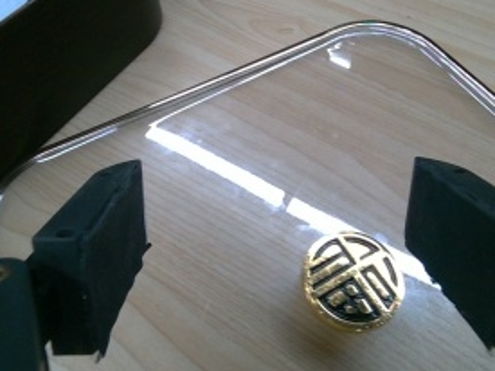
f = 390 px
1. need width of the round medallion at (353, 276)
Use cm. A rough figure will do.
4 cm wide.
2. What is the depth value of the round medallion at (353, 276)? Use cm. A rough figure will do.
Estimated at 15 cm.
